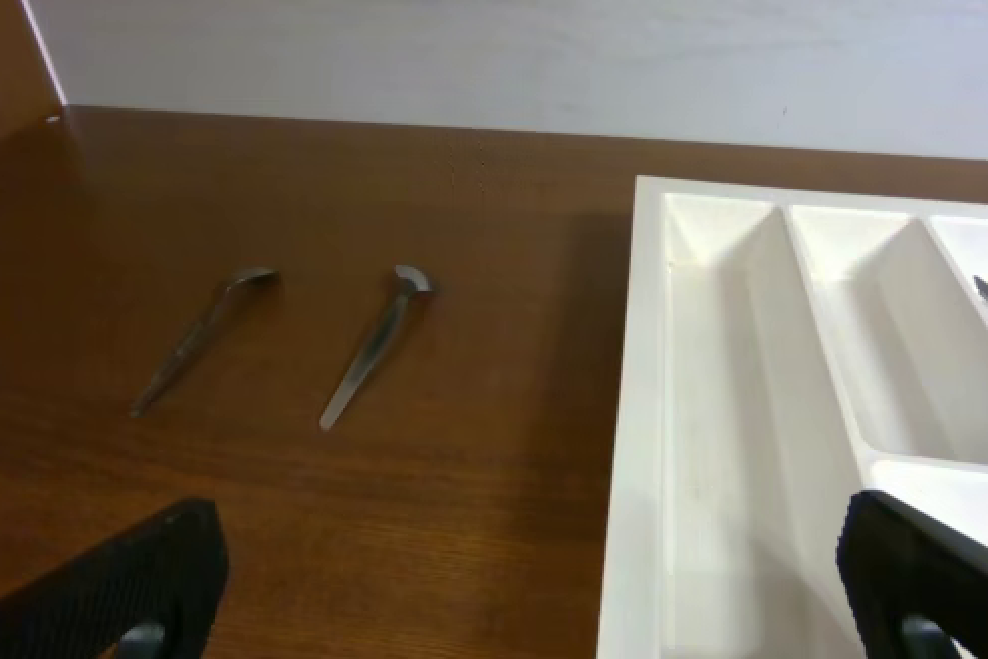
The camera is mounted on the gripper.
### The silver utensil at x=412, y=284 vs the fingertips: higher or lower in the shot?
higher

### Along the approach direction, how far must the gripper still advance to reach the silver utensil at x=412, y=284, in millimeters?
303 mm

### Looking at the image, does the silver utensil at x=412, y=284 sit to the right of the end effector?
no

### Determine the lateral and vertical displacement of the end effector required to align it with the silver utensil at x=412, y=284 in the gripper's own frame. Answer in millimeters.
80 mm to the left; 101 mm down

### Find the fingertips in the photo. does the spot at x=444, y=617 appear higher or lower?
lower

